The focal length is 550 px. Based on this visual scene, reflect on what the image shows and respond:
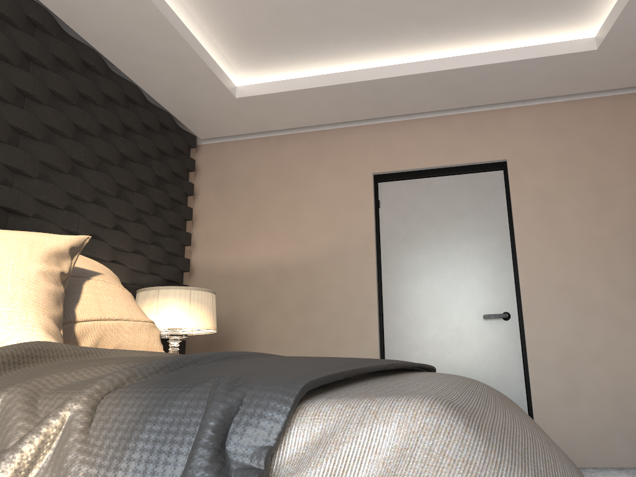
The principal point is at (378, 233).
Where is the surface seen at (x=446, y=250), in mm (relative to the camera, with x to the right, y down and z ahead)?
(494, 127, 3957)

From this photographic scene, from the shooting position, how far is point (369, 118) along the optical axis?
4278 millimetres

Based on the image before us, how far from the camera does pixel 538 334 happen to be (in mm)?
3644

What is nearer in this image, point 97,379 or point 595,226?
point 97,379

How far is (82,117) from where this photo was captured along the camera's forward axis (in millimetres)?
3045

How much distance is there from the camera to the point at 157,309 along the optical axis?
2.92 m

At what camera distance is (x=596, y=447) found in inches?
134

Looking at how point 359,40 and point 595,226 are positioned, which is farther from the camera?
point 595,226

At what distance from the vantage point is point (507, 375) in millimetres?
3669

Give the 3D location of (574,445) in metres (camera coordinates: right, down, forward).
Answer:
(1.24, 1.34, 3.44)

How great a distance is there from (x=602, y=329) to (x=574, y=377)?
0.37 m

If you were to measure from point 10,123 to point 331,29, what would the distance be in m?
1.82

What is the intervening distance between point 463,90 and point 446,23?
1.81 ft

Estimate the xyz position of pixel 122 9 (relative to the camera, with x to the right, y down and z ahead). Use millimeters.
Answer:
(-1344, -1174, 2870)

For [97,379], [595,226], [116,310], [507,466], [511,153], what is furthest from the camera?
[511,153]

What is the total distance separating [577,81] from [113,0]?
114 inches

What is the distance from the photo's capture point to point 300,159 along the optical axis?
14.1ft

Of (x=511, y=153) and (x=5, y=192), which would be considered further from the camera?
(x=511, y=153)

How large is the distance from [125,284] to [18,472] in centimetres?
310

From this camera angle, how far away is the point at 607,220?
374cm

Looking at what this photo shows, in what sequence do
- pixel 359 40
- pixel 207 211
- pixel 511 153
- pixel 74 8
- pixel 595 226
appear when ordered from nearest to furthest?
pixel 74 8 < pixel 359 40 < pixel 595 226 < pixel 511 153 < pixel 207 211

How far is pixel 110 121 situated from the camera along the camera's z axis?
10.7 feet

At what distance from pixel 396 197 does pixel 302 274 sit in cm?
91
